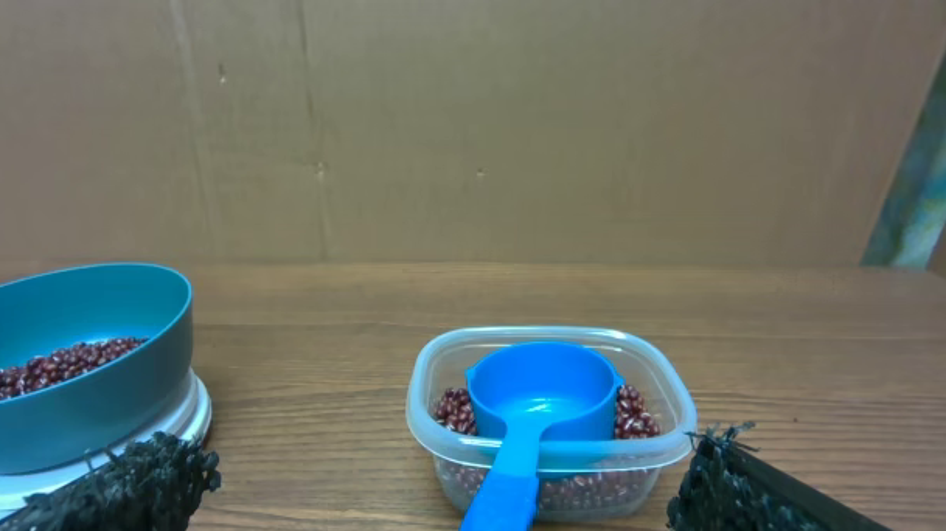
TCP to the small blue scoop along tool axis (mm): 203
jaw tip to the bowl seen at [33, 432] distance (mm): 267
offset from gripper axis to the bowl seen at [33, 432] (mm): 211 to the left, 106 down
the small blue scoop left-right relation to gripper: right
